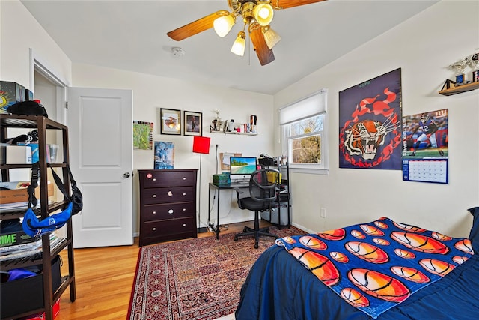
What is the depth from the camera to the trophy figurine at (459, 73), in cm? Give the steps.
Edges: (459, 59), (459, 84)
Actual size across the view ≈ 18.5 cm
Apparent size = 84 - 59 = 25 px
Focal length ≈ 200 px
Distance = focal length · actual size / apparent size = 200 · 18.5 / 25 = 148.0 cm
